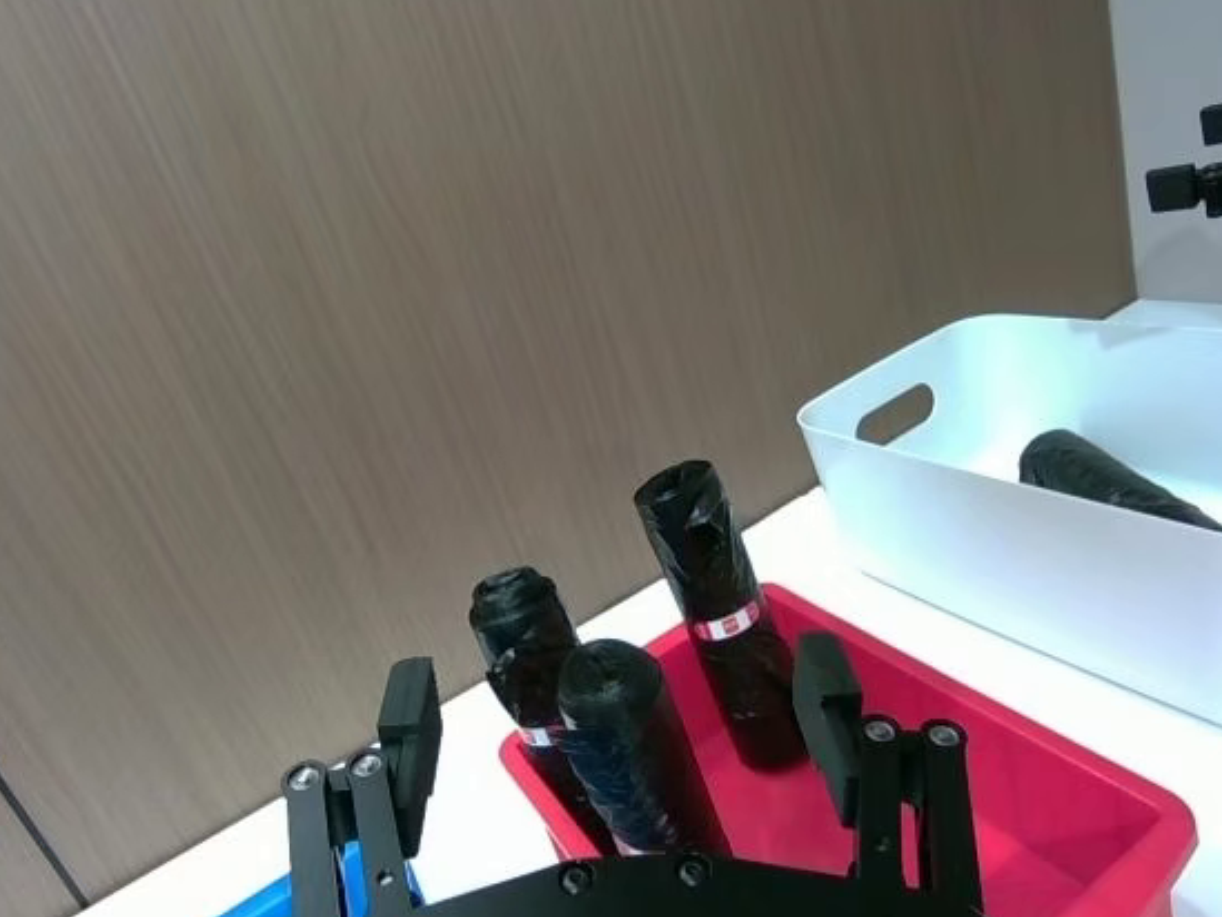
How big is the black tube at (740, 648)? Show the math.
Real size ≈ 16.2 cm
Opposite edges: (668, 470), (788, 765)
Size in the image = √((788 − 668)² + (765 − 470)²) = 318 px
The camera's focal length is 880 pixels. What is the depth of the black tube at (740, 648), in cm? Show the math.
Distance = focal length × real size ÷ size in the image = 880 × 16.2 ÷ 318 = 44.8 cm
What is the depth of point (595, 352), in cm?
60.3
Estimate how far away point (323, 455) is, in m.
0.531
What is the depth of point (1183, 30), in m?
0.704
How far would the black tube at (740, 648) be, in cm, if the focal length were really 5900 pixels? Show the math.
Distance = focal length × real size ÷ size in the image = 5900 × 16.2 ÷ 318 = 300.6 cm
